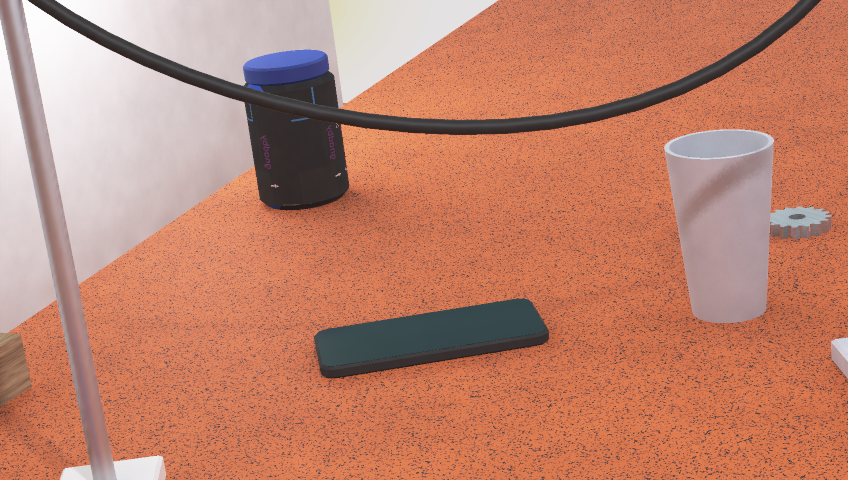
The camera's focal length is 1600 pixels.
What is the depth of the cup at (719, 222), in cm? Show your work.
Real size ≈ 12.4 cm
Opposite edges: (719, 130), (719, 322)
Size in pixels = 322 − 130 = 192 px
Distance from the camera = focal length × real size / size in pixels = 1600 × 12.4 / 192 = 103.3 cm
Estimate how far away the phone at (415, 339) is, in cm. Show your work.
Real size ≈ 14.6 cm
Opposite edges: (317, 355), (542, 319)
Size in pixels = √((542 − 317)² + (355 − 319)²) = 228 px
Distance from the camera = focal length × real size / size in pixels = 1600 × 14.6 / 228 = 102.5 cm
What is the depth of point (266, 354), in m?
1.053
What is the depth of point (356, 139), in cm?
157.3
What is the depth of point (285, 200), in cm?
135.7
